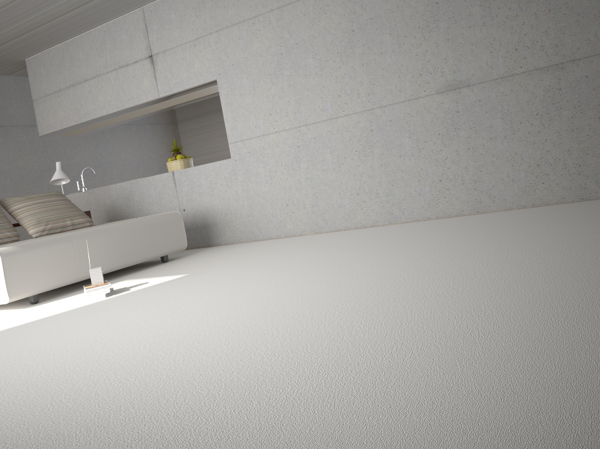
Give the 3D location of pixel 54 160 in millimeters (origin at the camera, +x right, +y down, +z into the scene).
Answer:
(-4207, -1096, 9402)

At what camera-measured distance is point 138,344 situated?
268 centimetres

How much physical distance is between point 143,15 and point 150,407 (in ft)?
20.1

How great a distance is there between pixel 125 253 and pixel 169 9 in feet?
10.3

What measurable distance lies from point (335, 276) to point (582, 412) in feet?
7.18

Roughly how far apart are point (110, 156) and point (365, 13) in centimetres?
665

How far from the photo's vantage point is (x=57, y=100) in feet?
25.8

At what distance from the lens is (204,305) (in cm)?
330

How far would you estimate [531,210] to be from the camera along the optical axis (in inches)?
187

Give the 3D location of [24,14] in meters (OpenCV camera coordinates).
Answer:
(-3.26, -2.49, 6.33)

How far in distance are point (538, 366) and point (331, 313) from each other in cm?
112

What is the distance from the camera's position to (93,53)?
7371 mm

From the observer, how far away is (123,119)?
8.03m

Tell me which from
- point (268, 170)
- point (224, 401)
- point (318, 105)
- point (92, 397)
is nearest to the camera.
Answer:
point (224, 401)

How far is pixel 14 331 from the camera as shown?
11.9 feet

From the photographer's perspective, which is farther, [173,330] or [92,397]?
[173,330]

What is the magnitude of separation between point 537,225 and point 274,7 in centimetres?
364

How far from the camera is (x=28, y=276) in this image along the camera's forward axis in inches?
180

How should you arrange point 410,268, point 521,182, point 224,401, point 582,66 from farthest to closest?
point 521,182 > point 582,66 > point 410,268 > point 224,401

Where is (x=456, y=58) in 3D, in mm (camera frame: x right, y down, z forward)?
(1454, -1538, 5039)

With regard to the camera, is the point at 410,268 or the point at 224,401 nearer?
the point at 224,401

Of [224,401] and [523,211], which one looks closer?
[224,401]

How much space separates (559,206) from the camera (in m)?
4.66
